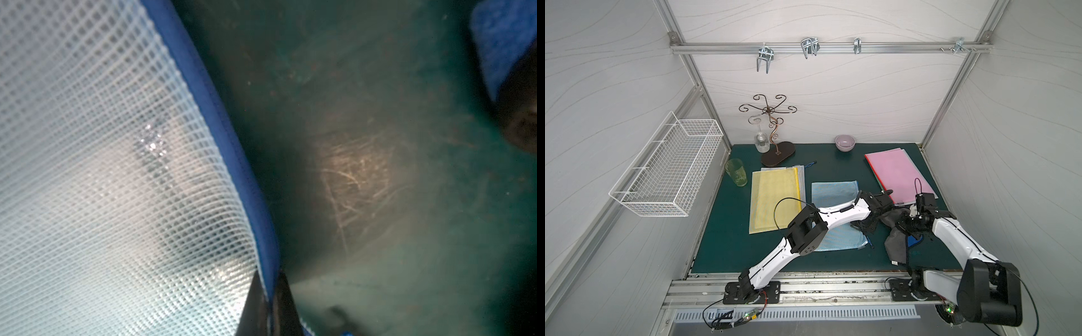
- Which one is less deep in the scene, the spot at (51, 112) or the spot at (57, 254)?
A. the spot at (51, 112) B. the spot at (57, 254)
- A
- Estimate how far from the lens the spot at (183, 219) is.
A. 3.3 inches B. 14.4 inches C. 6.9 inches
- A
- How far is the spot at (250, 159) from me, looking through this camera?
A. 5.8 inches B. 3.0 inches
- B
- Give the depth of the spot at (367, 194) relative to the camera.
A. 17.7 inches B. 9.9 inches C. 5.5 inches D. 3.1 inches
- D
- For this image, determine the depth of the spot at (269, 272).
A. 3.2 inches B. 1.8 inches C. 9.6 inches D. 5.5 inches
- A
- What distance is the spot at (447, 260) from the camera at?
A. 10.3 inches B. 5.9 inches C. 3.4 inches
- C
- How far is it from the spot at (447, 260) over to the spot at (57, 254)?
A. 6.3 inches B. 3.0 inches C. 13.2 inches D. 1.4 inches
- A
